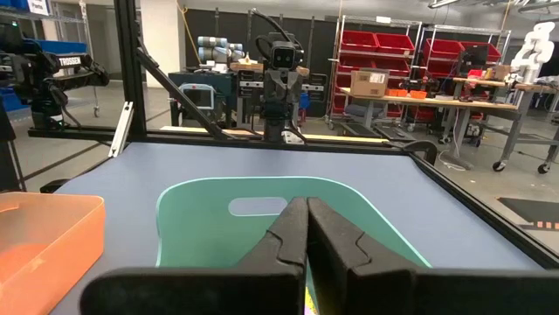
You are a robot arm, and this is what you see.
camera range to the surface at x=158, y=259: 23 centimetres
point-to-point distance the surface at x=158, y=259–the surface at x=346, y=53: 441 centimetres
the surface at x=346, y=53 depth: 419 centimetres
greater camera distance (the surface at x=230, y=283, the surface at x=103, y=45): the surface at x=103, y=45
